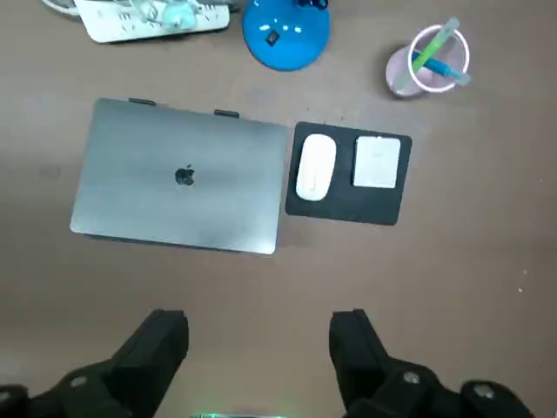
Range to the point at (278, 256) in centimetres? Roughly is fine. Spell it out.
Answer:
Sixty-two centimetres.
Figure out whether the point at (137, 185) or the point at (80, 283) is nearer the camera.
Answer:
The point at (137, 185).
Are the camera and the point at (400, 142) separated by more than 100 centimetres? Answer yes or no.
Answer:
No.
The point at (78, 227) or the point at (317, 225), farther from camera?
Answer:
The point at (317, 225).
